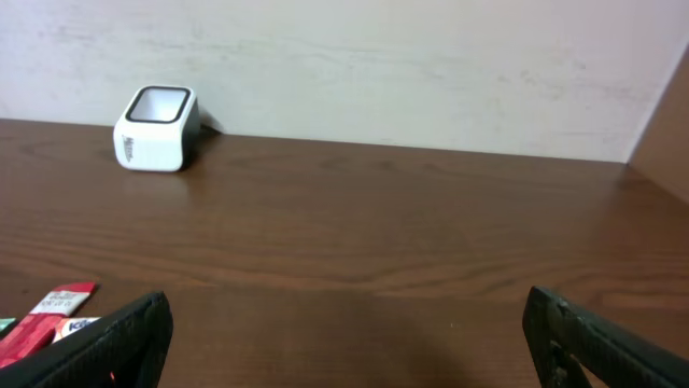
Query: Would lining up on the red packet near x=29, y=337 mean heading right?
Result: No
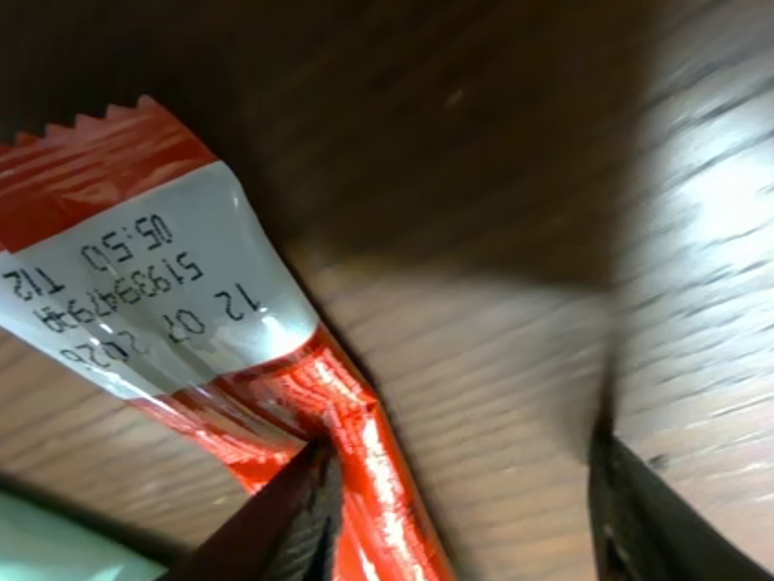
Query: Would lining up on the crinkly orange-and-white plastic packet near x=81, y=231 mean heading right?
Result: No
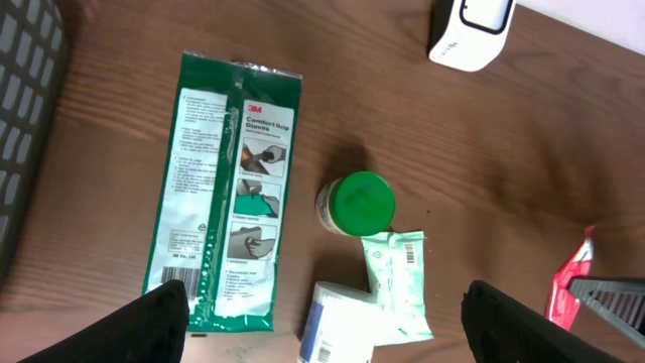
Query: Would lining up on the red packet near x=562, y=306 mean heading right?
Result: Yes
